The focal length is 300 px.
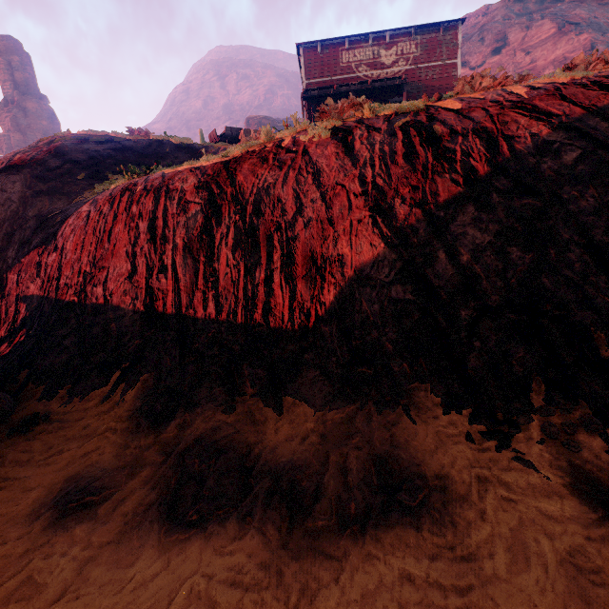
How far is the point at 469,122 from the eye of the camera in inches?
230

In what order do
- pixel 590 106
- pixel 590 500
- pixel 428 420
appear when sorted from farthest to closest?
pixel 590 106 > pixel 428 420 > pixel 590 500

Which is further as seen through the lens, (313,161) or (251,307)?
(313,161)

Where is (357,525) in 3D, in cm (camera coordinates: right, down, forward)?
(48, 203, 279)

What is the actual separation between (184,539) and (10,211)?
12.4m

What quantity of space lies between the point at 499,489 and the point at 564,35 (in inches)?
2197

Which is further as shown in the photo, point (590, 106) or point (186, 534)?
point (590, 106)

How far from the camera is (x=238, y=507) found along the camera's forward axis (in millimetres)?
3102

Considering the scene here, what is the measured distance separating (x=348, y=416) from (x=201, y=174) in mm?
5914

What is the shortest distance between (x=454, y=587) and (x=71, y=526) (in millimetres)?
3575

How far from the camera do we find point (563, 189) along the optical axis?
472 centimetres

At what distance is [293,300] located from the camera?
545cm

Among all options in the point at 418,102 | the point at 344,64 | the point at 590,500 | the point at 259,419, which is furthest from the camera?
the point at 344,64

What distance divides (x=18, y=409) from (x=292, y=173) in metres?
6.56

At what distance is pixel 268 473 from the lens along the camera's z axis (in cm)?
346

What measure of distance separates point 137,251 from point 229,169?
2.69 m

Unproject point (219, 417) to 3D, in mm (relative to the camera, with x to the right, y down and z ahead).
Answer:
(-1255, 1662, 4488)

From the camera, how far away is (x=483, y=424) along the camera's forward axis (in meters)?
3.56

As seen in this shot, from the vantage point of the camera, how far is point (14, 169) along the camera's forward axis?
1112 cm

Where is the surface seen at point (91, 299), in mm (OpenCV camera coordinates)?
(-4714, -116, 6750)

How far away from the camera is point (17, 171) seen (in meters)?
11.1

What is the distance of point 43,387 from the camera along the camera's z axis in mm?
5695

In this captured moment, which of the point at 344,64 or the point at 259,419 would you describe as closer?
the point at 259,419
